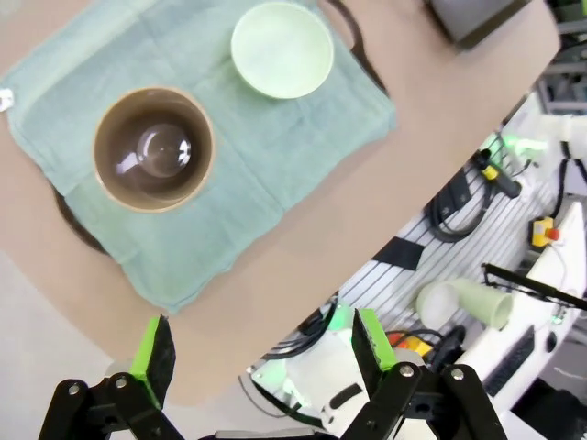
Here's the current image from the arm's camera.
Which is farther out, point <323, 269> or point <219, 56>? Point <323, 269>.
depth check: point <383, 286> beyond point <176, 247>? Yes.
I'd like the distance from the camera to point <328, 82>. About 395 millimeters.
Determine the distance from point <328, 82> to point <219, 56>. About 141 millimeters.
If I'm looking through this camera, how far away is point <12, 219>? About 312 millimeters.
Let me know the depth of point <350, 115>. About 405 millimeters.
